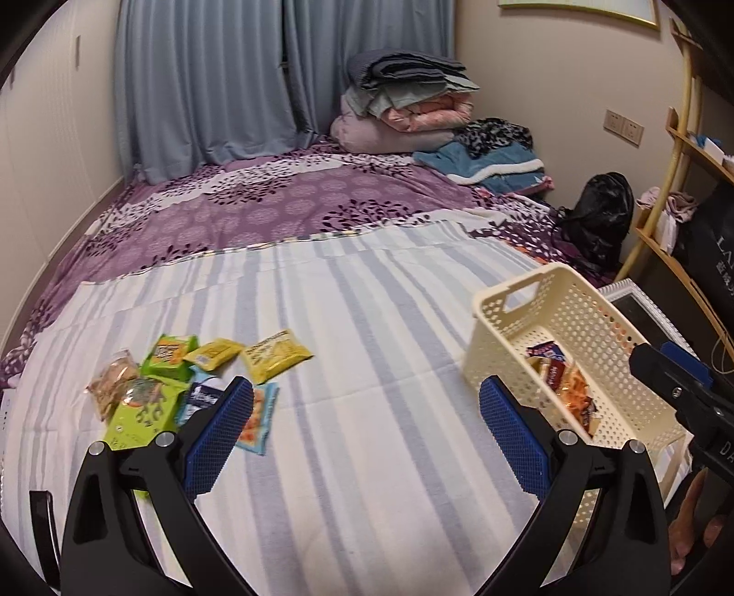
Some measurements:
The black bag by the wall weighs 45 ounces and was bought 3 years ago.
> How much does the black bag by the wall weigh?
The black bag by the wall weighs 45 ounces.
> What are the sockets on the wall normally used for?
They are used to plug in electrical devices for power.
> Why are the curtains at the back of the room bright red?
They aren't red; they're grey-blue.
> Now find how far point (306, 169) is from the striped sheet at (349, 321). Measure in m.
0.916
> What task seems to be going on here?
Sorting snack packs into a basket.
